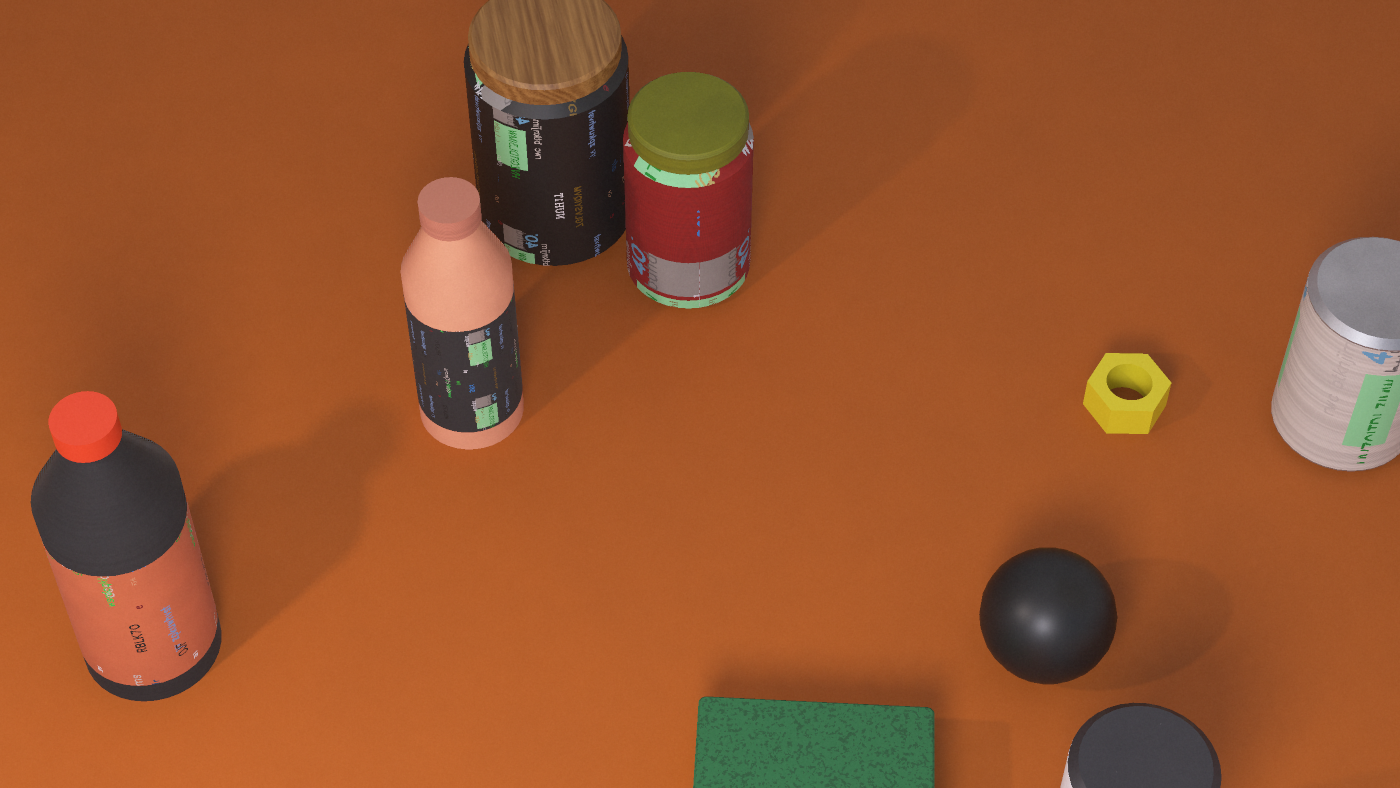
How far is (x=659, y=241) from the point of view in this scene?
54.02 inches

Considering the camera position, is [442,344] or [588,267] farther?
[588,267]

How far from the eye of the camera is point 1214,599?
4.278 ft

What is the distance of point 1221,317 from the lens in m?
1.416

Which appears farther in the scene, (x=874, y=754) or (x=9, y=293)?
(x=9, y=293)

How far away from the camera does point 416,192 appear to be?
1.470m

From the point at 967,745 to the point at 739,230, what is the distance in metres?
0.308

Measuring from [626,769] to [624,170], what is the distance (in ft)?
1.060

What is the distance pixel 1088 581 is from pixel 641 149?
320 mm

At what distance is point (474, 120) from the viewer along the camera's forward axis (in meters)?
1.370

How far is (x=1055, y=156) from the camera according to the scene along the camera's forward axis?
4.883ft

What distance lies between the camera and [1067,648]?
122.8 centimetres

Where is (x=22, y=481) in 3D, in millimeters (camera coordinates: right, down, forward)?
(-354, 46, 1347)

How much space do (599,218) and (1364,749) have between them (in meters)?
0.491

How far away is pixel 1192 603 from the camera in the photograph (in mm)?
1303

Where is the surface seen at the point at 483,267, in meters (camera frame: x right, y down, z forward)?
(-0.106, -0.062, 1.264)
